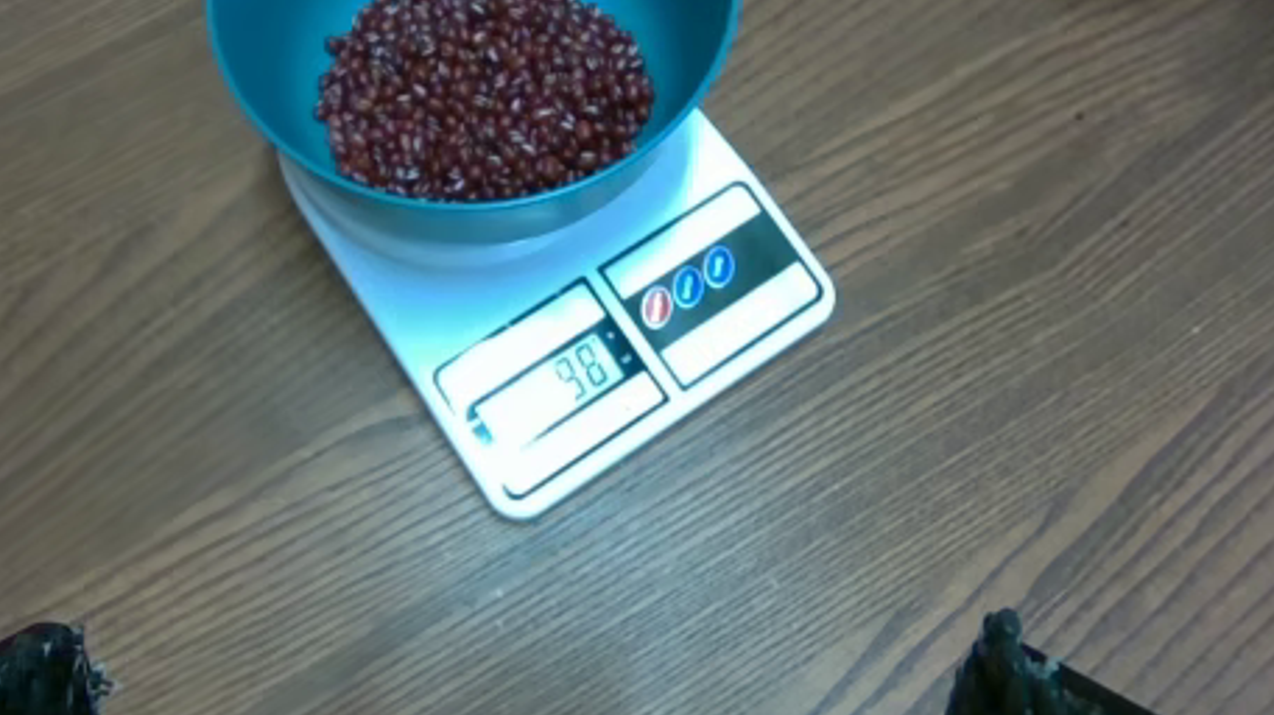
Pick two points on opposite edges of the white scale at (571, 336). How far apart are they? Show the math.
Physical size ≈ 15.0 cm
Edge pixels: (394, 348), (719, 135)
Apparent size = √((719 - 394)² + (348 - 135)²) = 389 px
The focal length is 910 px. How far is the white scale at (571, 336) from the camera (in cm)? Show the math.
Distance = focal length · physical size / apparent size = 910 · 15.0 / 389 = 35.1 cm
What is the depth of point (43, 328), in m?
0.359
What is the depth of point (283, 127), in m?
0.302
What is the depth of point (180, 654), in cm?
31.9
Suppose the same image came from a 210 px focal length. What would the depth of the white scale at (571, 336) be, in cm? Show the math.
Distance = focal length · physical size / apparent size = 210 · 15.0 / 389 = 8.1 cm
